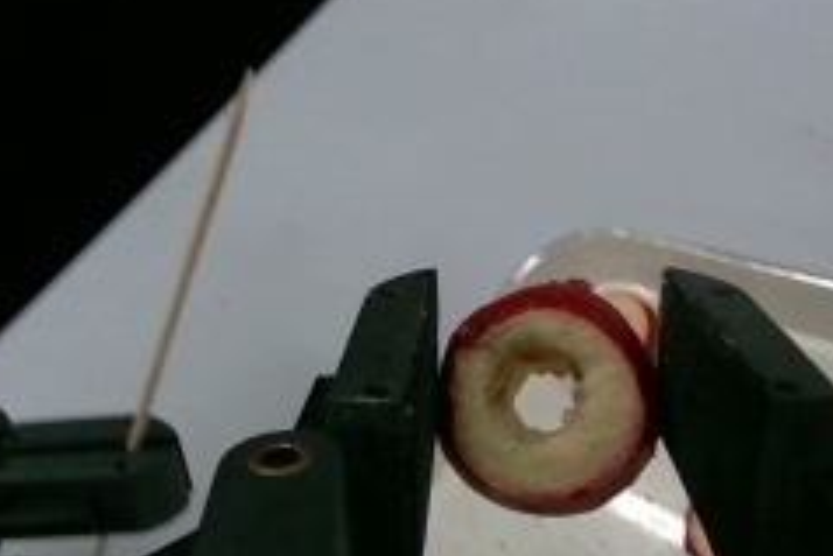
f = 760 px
0.98 cm of clearance, enough for the fruit at column 551, row 466? Answer yes or no.

No

